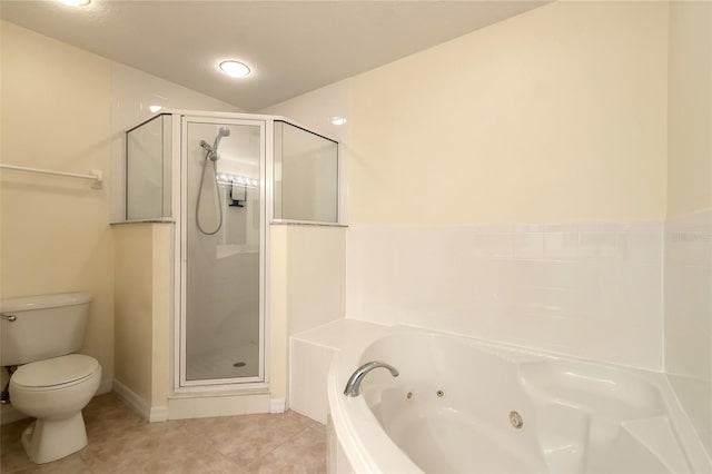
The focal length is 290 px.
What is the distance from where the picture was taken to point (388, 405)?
1.36 meters

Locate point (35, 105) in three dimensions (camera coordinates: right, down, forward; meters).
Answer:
(-1.92, -0.79, 1.73)

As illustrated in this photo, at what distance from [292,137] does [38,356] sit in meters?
1.93

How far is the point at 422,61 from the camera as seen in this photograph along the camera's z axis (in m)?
1.89

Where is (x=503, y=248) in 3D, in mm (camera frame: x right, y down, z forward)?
(812, 64, 1593)

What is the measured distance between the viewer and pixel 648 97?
4.19 feet

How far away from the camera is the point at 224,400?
1.74 m

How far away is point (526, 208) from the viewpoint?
1.54 metres

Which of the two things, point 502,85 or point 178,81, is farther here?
point 178,81

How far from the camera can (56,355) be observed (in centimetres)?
165

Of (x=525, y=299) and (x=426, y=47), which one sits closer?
(x=525, y=299)

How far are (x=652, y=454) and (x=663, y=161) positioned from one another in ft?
3.75

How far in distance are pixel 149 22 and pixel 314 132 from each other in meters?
1.09

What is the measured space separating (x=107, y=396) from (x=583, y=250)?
3.01 m

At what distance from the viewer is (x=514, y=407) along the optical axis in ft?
4.32

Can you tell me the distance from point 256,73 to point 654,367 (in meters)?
2.86

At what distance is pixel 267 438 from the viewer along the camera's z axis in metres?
1.54

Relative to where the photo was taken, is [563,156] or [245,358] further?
[245,358]

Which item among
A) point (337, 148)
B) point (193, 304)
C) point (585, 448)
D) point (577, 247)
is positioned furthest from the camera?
point (337, 148)

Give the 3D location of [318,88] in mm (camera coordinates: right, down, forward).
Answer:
(-304, -1212, 2361)

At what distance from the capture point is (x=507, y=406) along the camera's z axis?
4.38ft

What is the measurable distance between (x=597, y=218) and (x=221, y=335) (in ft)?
7.28

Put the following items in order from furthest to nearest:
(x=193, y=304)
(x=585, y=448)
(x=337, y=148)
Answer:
1. (x=337, y=148)
2. (x=193, y=304)
3. (x=585, y=448)
